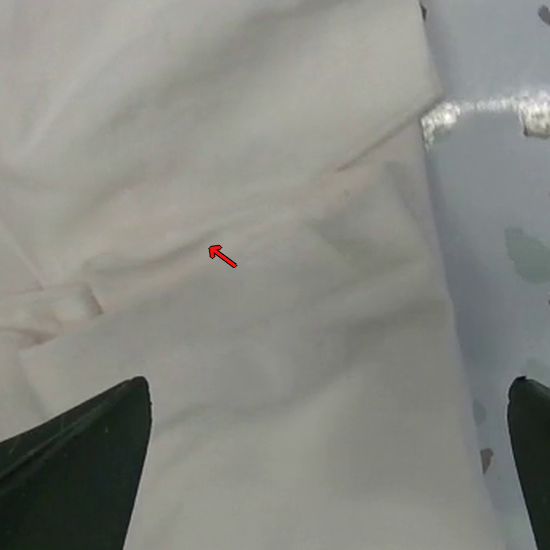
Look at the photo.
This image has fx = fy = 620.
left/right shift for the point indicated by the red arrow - left 1.6in
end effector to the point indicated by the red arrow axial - 3.0in
